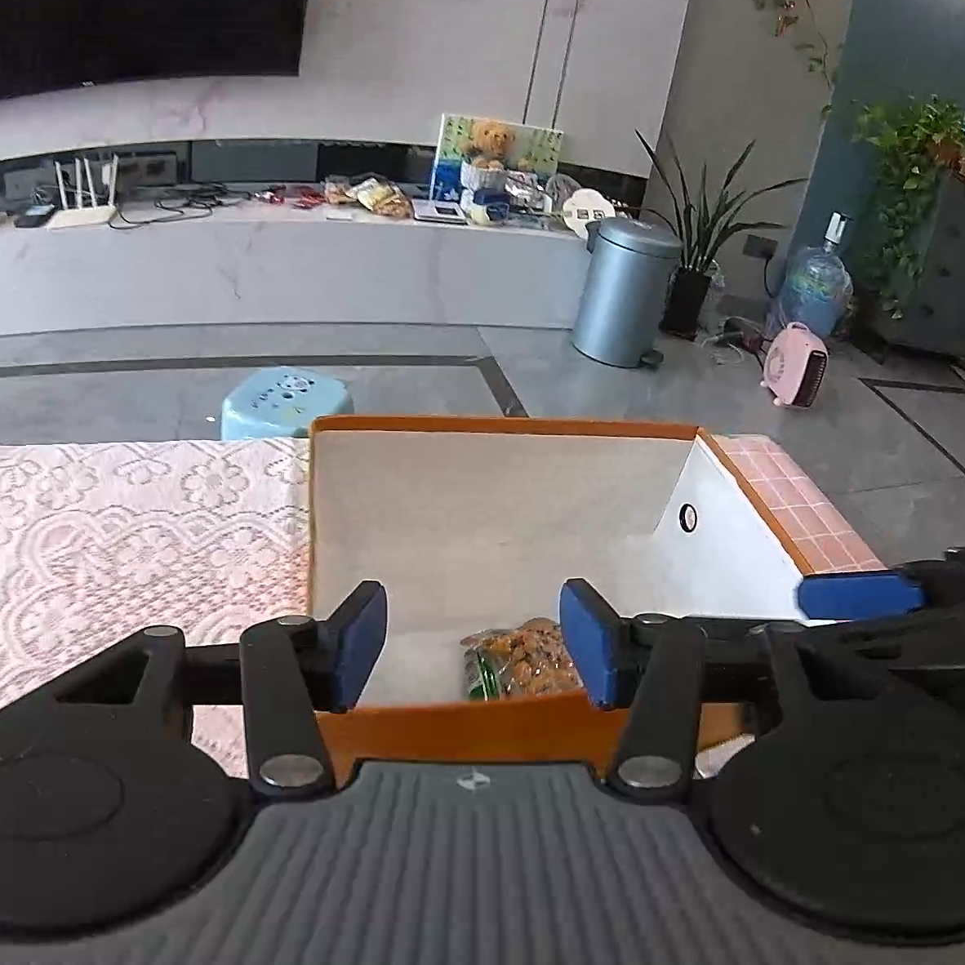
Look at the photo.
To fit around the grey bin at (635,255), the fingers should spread 0.23 m.
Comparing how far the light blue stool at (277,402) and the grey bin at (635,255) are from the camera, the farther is the grey bin.
